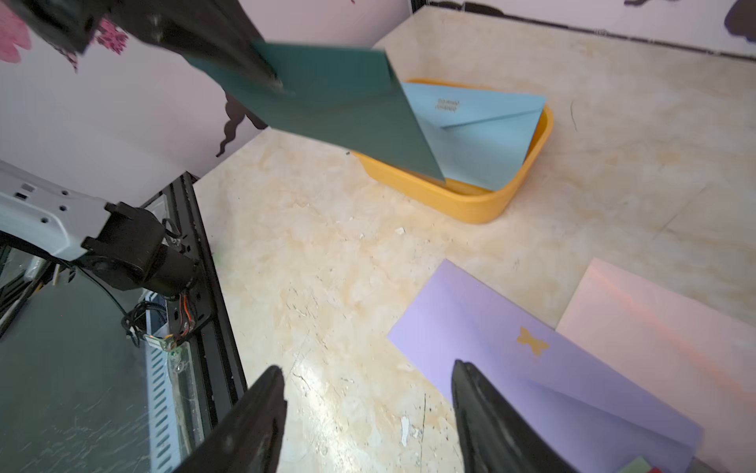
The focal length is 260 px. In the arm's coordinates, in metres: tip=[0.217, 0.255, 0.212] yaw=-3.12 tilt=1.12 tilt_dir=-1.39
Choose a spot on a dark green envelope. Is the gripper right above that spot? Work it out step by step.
Dark green envelope: pixel (339, 103)
Going straight down, the gripper lands at: (436, 414)
Offset right in the image ≈ -0.015 m
Offset up in the image ≈ 0.143 m
Image right, in the arm's axes = (cos(yaw), sin(yaw)) = (cos(-3.12), sin(-3.12)) = (-1.000, -0.022)
Image up, in the arm's axes = (-sin(yaw), cos(yaw)) = (0.022, -1.000)
Move = offset right * image right + offset up * image up = -0.015 * (-1.000, -0.022) + 0.143 * (0.022, -1.000) = (0.018, -0.143) m
Goal = tip + move = (0.217, 0.255) + (0.018, -0.143) = (0.235, 0.112) m
Length of the move = sqrt(0.018^2 + (-0.143)^2) = 0.144 m
Lined up (within 0.02 m)? 0.144 >= 0.02, so no
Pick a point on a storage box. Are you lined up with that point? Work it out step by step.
Storage box: pixel (471, 205)
Going straight down, the gripper lands at: (436, 414)
Offset right in the image ≈ 0.069 m
Offset up in the image ≈ 0.175 m
Image right, in the arm's axes = (cos(yaw), sin(yaw)) = (cos(-3.12), sin(-3.12)) = (-1.000, -0.022)
Image up, in the arm's axes = (-sin(yaw), cos(yaw)) = (0.022, -1.000)
Move = offset right * image right + offset up * image up = 0.069 * (-1.000, -0.022) + 0.175 * (0.022, -1.000) = (-0.065, -0.177) m
Goal = tip + move = (0.217, 0.255) + (-0.065, -0.177) = (0.152, 0.078) m
Length of the move = sqrt((-0.065)^2 + (-0.177)^2) = 0.189 m
Lined up (within 0.02 m)? 0.189 >= 0.02, so no
